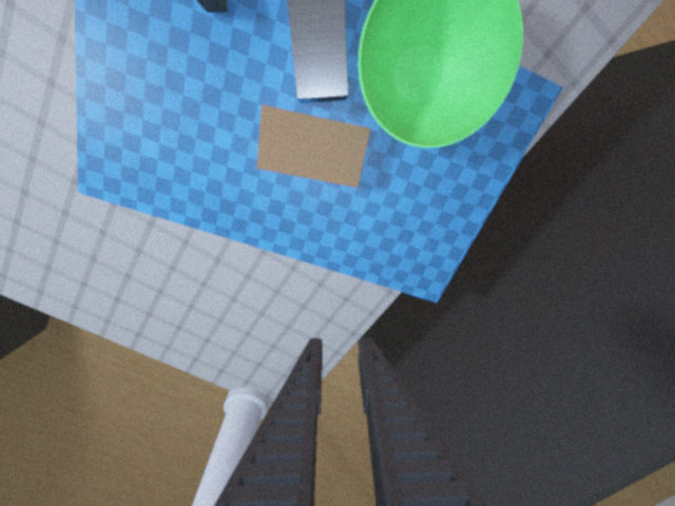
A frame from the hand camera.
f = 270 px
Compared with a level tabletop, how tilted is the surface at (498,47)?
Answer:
63 deg
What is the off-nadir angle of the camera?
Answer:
23 deg
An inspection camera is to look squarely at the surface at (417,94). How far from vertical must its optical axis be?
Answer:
0 deg
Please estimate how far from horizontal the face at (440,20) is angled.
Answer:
43 deg
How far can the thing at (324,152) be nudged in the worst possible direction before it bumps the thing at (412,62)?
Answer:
1.8 cm
